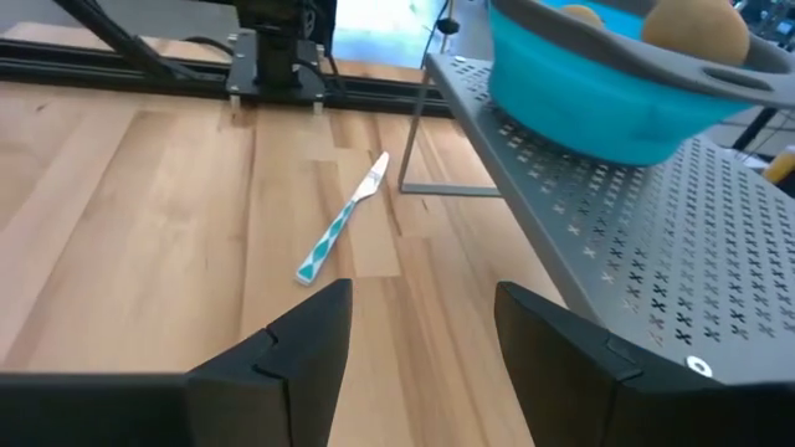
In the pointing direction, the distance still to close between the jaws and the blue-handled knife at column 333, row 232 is 25.8cm.
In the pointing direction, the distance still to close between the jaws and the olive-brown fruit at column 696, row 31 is 19.4cm.
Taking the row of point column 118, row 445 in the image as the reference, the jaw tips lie above it.
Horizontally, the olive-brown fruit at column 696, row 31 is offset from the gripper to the right.
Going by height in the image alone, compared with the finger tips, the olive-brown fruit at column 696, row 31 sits higher.
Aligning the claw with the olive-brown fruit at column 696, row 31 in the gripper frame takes 18.6cm right and 8.3cm up.
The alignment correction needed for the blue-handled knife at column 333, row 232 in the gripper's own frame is 6.9cm left and 8.4cm down.
